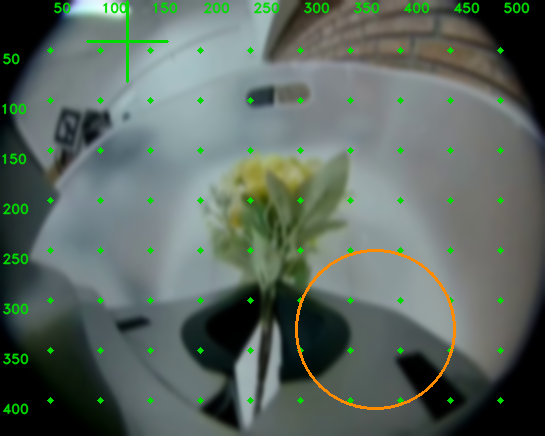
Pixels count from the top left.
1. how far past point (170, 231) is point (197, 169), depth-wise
about 13.7 cm
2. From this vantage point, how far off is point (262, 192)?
about 11.7 cm
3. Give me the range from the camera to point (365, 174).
about 29.3 cm
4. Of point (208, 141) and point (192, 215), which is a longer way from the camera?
point (208, 141)
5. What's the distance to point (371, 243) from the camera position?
about 20.4 cm
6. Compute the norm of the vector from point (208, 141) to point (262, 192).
about 43.4 cm
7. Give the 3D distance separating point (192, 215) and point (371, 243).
about 40.6 cm
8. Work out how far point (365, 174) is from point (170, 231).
about 53.7 cm
